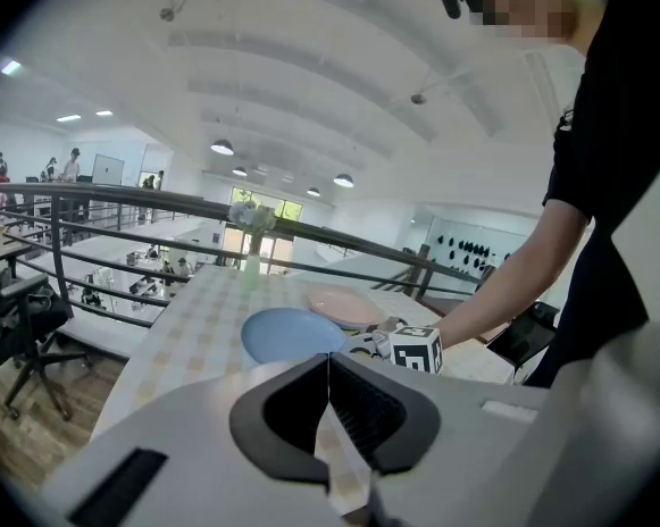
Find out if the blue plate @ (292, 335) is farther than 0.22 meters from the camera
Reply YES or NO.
YES
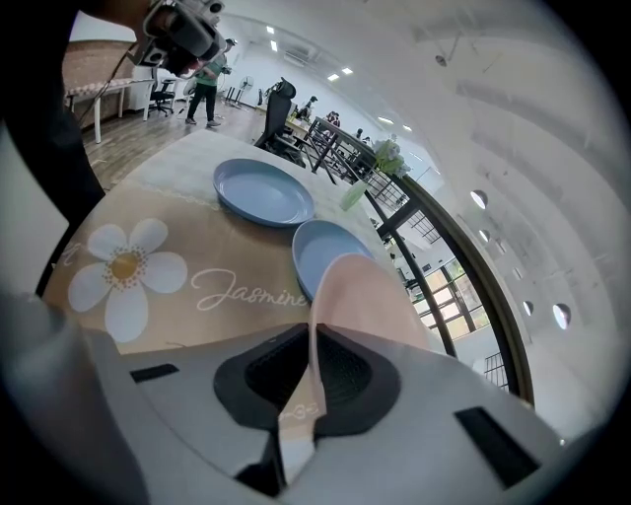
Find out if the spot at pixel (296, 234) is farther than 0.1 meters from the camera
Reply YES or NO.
YES
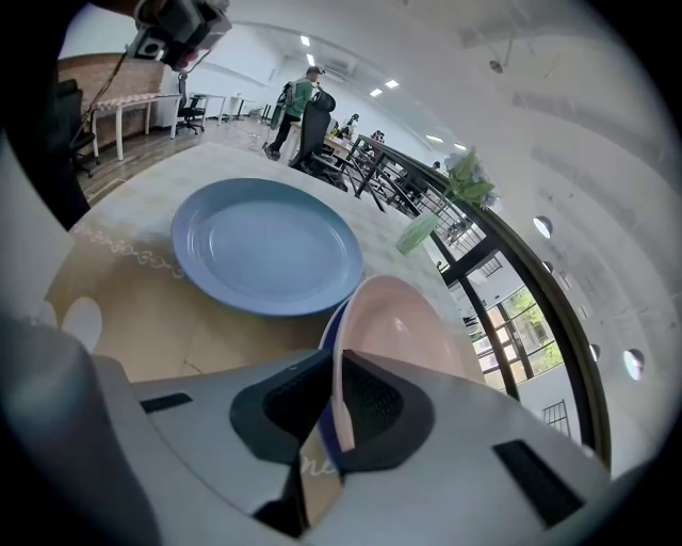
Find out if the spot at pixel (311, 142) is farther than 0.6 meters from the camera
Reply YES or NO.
YES
